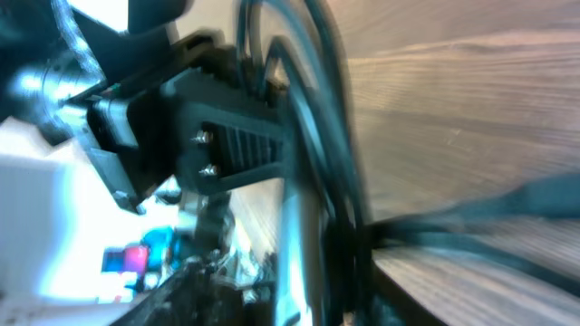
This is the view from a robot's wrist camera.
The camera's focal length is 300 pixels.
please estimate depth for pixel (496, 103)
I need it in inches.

9.2 inches

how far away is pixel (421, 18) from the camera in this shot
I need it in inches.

12.7 inches

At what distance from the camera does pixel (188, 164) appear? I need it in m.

0.144 meters

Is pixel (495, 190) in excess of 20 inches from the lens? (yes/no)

no

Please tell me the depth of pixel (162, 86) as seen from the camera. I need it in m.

0.119 meters

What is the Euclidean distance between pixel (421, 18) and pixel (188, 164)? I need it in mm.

309 millimeters

